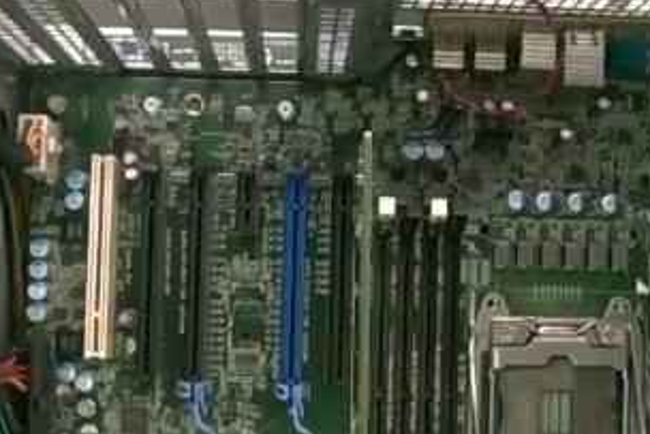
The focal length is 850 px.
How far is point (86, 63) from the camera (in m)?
0.359
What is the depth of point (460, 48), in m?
0.361
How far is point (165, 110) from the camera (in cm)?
37.3
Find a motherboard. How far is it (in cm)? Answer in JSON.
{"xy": [422, 313], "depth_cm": 36.7}
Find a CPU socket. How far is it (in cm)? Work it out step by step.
Position in the image: (556, 415)
Edge pixels: (469, 411), (640, 411)
Apparent size = 640 - 469 = 171 px
Physical size: about 7.6 cm
Distance from the camera = focal length * physical size / apparent size = 850 * 7.6 / 171 = 37.8 cm
